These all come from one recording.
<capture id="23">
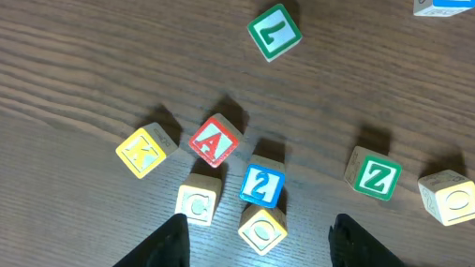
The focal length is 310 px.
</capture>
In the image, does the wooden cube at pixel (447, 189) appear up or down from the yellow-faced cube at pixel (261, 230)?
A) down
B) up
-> B
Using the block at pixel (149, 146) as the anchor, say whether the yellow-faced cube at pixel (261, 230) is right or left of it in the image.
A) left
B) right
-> B
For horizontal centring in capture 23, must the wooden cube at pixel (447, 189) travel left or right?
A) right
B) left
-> B
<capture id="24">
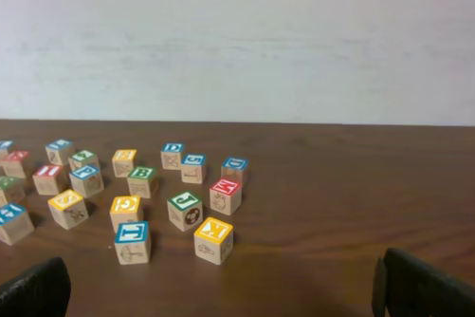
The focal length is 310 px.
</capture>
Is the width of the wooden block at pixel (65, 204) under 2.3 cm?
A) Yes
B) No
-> B
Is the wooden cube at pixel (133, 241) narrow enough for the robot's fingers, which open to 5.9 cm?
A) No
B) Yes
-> B
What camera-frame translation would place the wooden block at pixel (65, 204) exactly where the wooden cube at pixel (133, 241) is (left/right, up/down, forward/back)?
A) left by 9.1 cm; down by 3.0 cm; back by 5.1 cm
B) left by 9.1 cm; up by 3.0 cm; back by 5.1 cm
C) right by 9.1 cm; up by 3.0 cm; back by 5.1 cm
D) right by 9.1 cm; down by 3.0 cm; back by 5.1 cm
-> D
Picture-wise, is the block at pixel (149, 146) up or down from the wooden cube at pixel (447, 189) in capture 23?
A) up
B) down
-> A
